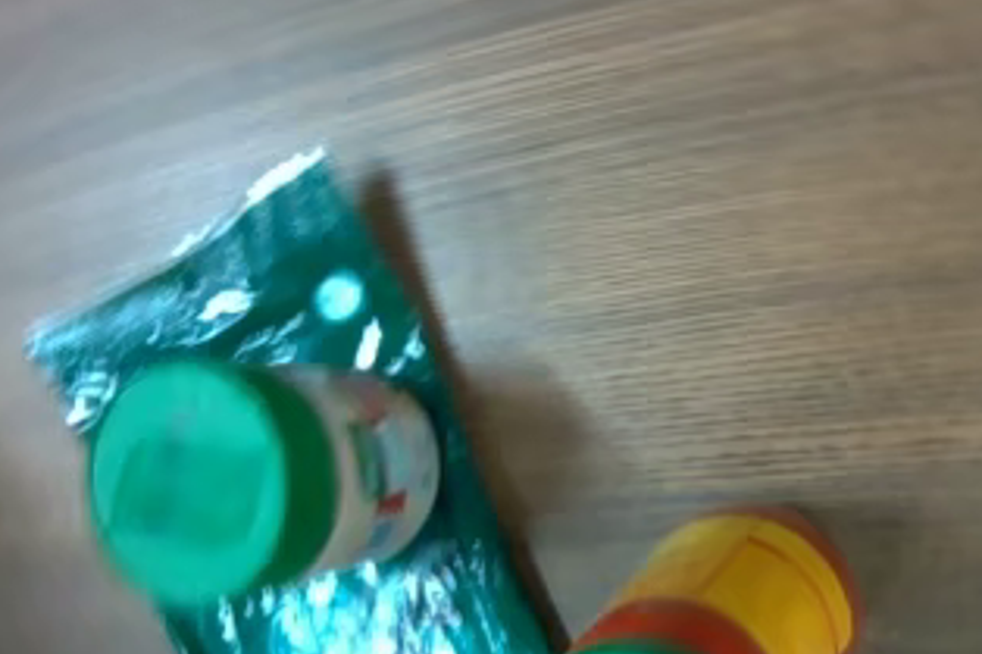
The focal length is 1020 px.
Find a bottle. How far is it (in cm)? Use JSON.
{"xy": [261, 486], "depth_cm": 25.7}
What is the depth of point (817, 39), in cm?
30.5
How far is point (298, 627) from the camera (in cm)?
34.7
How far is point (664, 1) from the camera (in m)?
0.317
